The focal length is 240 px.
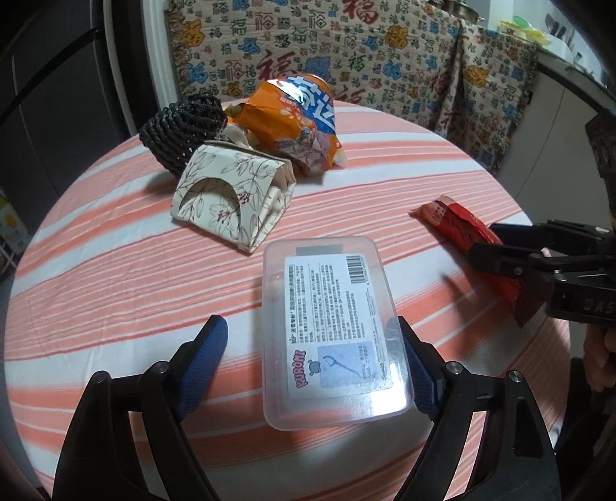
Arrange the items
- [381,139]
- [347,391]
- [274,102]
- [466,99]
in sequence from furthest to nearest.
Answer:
[466,99]
[381,139]
[274,102]
[347,391]

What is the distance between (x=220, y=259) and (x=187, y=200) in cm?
5.2

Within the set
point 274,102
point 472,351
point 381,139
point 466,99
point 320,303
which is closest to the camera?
point 320,303

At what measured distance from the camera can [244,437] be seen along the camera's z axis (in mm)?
89

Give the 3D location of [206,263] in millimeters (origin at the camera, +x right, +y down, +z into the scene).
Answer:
(-65, 5, 150)

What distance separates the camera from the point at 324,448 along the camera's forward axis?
8.8 cm

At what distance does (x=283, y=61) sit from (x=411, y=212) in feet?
1.952

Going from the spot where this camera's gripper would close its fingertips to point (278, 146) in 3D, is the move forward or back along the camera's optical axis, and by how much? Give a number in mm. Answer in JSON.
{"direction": "forward", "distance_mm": 31}

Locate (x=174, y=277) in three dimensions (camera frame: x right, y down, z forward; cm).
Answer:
(-8.6, 1.4, 14.2)

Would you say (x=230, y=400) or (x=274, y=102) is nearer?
(x=230, y=400)

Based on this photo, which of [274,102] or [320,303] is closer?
[320,303]

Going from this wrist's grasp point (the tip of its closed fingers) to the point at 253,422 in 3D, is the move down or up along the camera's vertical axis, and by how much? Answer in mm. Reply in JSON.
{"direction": "down", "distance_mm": 46}

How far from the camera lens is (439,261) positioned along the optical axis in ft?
0.517

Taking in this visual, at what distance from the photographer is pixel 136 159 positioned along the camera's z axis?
0.790ft

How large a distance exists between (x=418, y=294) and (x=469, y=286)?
4.9 centimetres

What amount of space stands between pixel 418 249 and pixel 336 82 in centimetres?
65.4

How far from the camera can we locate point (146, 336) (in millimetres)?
116

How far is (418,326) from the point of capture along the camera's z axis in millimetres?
129

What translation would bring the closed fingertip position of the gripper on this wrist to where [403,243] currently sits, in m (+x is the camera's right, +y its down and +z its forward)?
(0.074, -0.044, 0.036)

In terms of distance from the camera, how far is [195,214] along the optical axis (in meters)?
0.156

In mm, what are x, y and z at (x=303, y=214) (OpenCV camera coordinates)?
(-1, -31, 179)

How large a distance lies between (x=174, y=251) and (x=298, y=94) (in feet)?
0.476

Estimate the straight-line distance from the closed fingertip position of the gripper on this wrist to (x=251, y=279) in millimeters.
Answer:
40

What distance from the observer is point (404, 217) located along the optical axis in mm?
183

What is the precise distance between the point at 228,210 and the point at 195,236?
0.118 ft

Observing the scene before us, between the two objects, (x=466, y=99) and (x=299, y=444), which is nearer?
(x=299, y=444)

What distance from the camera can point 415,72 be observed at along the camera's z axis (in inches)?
21.82
